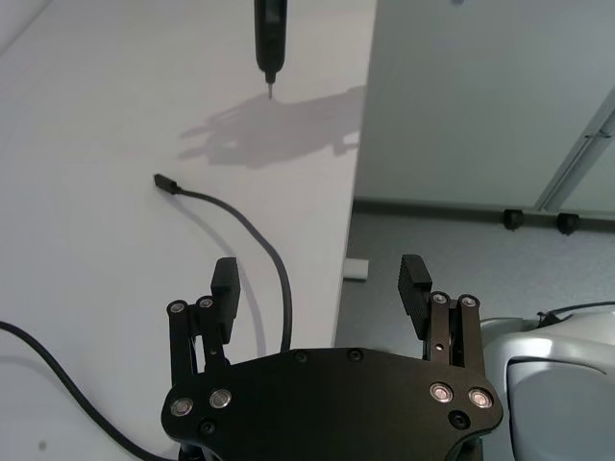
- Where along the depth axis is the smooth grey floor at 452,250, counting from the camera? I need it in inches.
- 46.3 inches
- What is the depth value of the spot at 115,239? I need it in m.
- 0.318 meters
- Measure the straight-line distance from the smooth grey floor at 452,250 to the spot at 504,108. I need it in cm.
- 47.5 centimeters
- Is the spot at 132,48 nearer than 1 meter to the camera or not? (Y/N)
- Y
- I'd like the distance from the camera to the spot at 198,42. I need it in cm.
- 48.3 centimeters
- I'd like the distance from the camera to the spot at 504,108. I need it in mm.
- 840 millimeters
